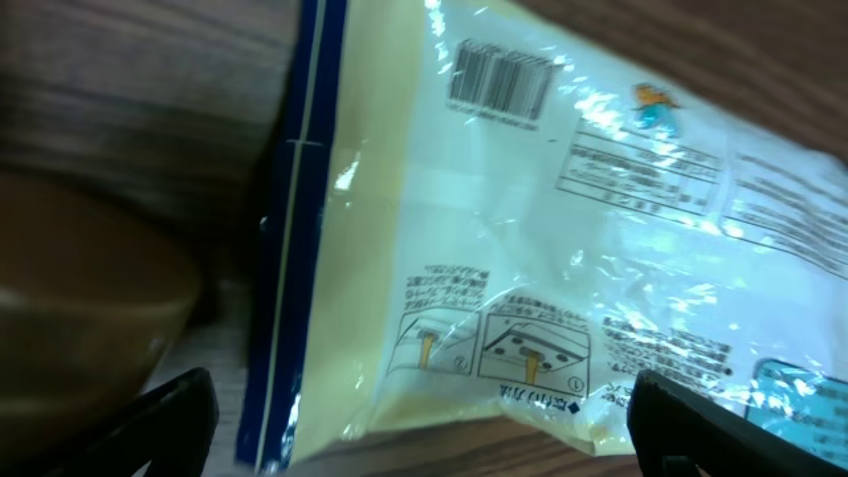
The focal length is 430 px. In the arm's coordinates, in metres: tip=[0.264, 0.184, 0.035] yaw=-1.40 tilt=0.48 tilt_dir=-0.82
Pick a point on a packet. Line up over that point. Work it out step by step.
Packet: pixel (581, 233)
Where the gripper would land: (363, 324)
Gap right in the picture ≈ 0.073 m
Gap up in the picture ≈ 0.026 m
Picture right, in the arm's axes = (cos(yaw), sin(yaw)) = (cos(-1.40), sin(-1.40)) = (0.170, -0.985)
Picture up, in the arm's axes = (-sin(yaw), cos(yaw)) = (0.985, 0.170)
Move = gap right × picture right + gap up × picture up = 0.073 × (0.170, -0.985) + 0.026 × (0.985, 0.170) = (0.038, -0.067) m
Goal = tip + move = (0.264, 0.184) + (0.038, -0.067) = (0.302, 0.117) m
Distance to move = √(0.038² + (-0.067)²) = 0.077 m
Lined up before the move (within 0.02 m)? 0.077 ≥ 0.02, so no
